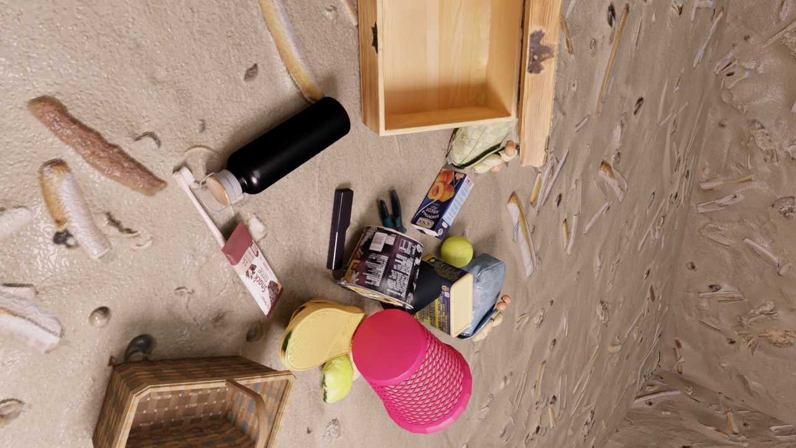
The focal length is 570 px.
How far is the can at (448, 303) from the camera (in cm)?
114.0
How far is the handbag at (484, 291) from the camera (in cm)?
126.1
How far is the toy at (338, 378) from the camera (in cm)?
102.7
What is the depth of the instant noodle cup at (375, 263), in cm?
95.8
